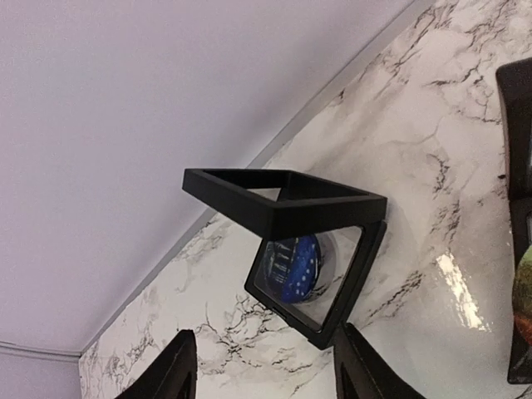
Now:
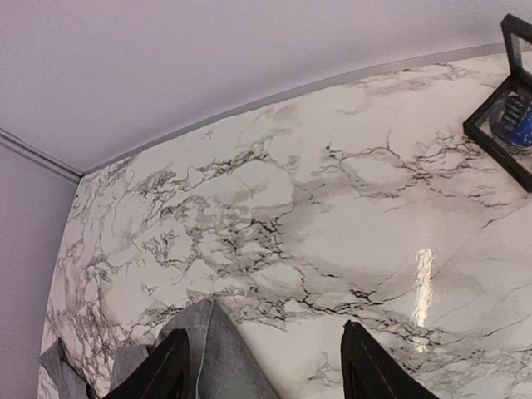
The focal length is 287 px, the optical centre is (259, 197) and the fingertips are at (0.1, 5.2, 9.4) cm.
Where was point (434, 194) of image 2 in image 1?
[246, 366]
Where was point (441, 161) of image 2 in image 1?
[244, 329]
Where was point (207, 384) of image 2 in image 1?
out of view
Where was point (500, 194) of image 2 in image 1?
[300, 354]
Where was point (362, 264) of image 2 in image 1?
out of view
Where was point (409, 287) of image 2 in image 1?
out of view
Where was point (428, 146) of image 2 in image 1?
[232, 315]
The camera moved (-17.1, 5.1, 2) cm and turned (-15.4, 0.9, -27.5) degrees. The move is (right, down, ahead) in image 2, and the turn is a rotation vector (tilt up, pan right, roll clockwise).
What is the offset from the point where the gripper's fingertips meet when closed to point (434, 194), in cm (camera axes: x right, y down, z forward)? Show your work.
Same point in image 1: (246, 366)
Lens distortion: too large to triangulate
Depth ≈ 17.1 cm
Right of the camera ≈ 11.9 cm
Down from the camera ≈ -0.2 cm
From the fingertips = (right, down, depth) - fingertips = (11.9, -0.2, 17.1) - (0.1, 5.2, 9.4) = (11.8, -5.4, 7.7) cm
Is that point where the fingertips would close? no
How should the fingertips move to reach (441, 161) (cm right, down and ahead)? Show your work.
Same point in image 1: (244, 329)
Lens distortion: too large to triangulate
Depth ≈ 17.5 cm
Right of the camera ≈ 13.0 cm
Down from the camera ≈ -2.5 cm
From the fingertips = (right, down, depth) - fingertips = (13.0, -2.5, 17.5) - (0.1, 5.2, 9.4) = (12.9, -7.7, 8.1) cm
Is that point where the fingertips would close? no
